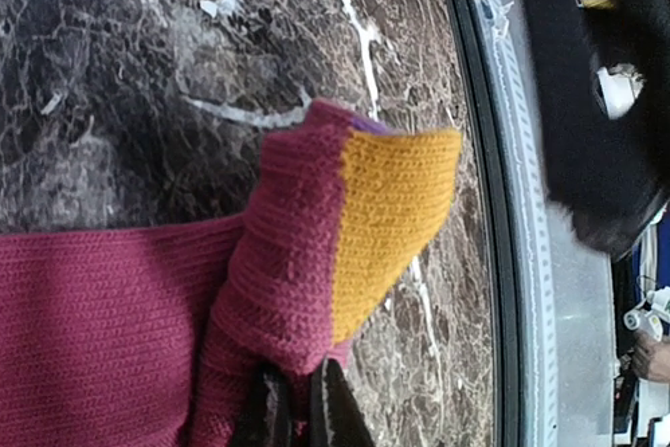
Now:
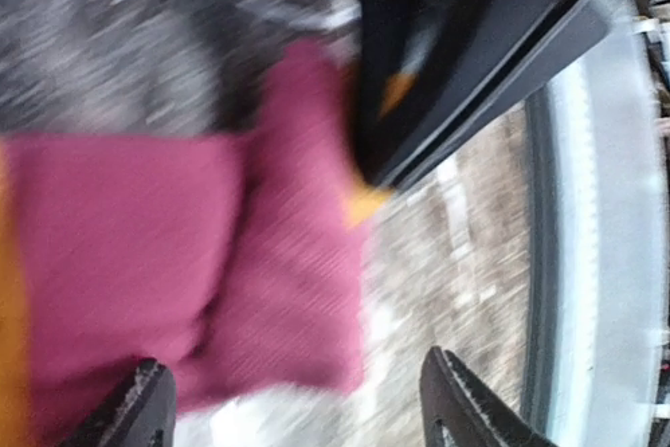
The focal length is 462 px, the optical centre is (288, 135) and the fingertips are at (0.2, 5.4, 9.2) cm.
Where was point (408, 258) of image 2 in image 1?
[386, 368]
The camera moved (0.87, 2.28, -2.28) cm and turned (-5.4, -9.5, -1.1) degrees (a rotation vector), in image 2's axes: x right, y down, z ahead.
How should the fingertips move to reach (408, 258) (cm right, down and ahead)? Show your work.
Match in image 1: (386, 368)
Lens distortion: too large to triangulate
Depth ~ 16.4 cm
Right of the camera ~ 4.5 cm
Down from the camera ~ 4.6 cm
Offset = (right, down, depth) - fingertips = (4.5, 4.6, 16.4) - (0.2, 5.4, 9.2) = (4.3, -0.8, 7.2) cm
Between the fingers? no
